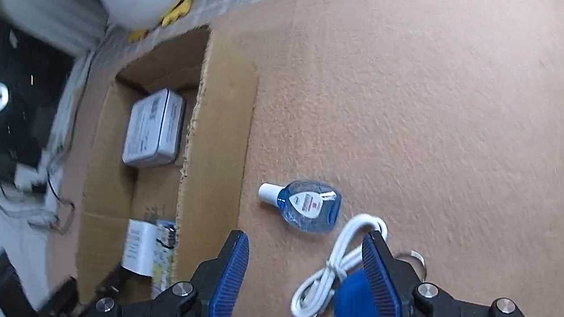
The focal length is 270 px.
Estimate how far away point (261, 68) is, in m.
0.223
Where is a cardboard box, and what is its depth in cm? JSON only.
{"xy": [195, 191], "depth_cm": 14.7}
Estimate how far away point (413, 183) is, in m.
0.154
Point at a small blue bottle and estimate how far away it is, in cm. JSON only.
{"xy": [308, 205], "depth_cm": 16.0}
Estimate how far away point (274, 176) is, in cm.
19.4
